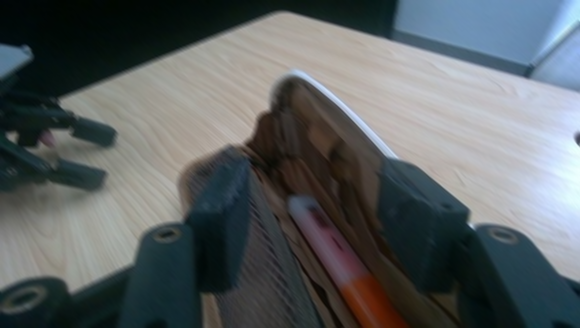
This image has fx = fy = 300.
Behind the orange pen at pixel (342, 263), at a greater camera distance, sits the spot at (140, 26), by 405 mm.
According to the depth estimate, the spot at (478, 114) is 323 mm from the camera.
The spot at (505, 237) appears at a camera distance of 65 mm.
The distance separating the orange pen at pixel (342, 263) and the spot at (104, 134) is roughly 289 mm.
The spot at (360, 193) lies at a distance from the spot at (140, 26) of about 623 mm.
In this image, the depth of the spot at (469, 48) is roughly 1539 mm.
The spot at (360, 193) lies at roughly 169 mm from the camera.
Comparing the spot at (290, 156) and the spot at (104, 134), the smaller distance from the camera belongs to the spot at (290, 156).
